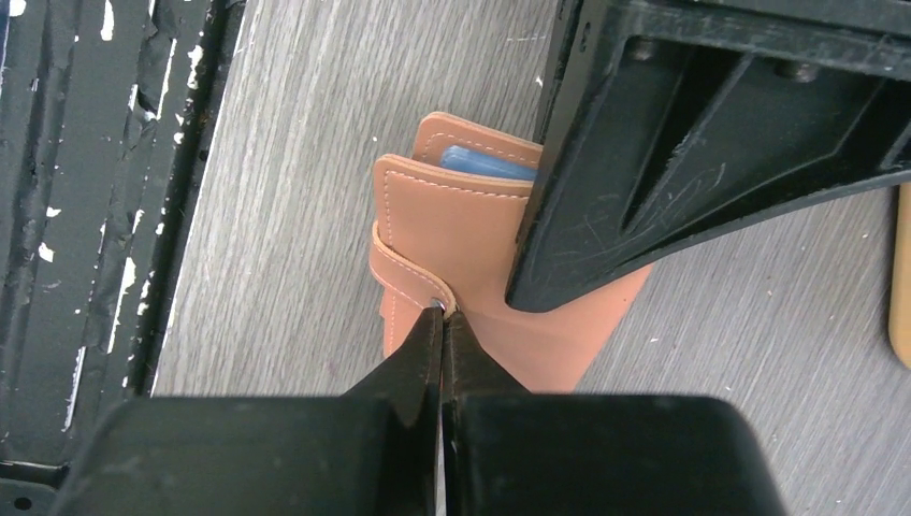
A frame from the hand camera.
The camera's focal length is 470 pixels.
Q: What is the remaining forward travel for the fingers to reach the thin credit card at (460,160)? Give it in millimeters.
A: 13 mm along the approach axis.
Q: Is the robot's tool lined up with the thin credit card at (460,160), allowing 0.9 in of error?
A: No.
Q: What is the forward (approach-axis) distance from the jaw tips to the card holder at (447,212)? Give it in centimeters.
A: About 0.6 cm along the axis.
